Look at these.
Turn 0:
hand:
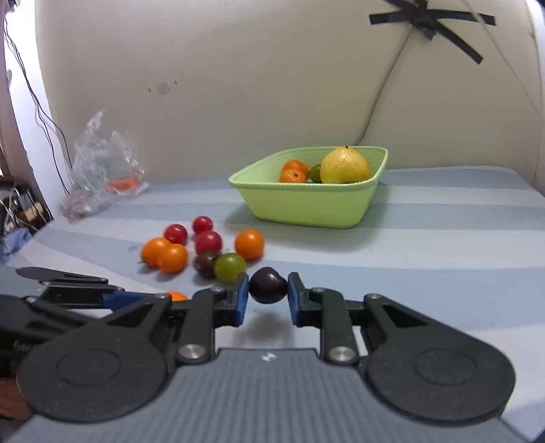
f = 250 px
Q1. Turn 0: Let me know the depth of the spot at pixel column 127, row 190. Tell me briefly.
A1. Depth: 550 millimetres.

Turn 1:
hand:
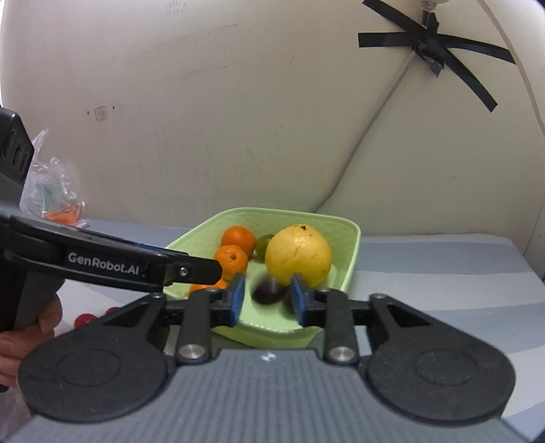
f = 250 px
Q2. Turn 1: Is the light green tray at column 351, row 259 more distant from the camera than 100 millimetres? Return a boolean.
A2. true

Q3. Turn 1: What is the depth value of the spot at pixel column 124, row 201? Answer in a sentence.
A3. Its depth is about 444 millimetres.

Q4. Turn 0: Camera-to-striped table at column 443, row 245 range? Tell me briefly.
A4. Roughly 199 millimetres.

